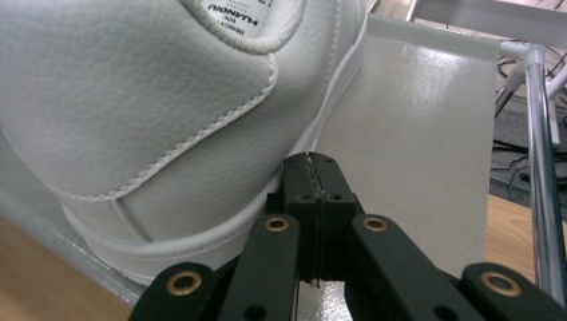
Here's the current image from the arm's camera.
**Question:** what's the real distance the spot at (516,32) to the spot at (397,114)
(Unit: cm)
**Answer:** It comes to 169.2cm.

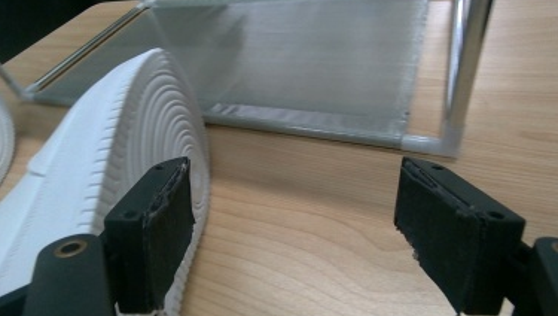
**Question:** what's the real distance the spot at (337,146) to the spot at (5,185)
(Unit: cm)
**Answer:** It comes to 30.4cm.

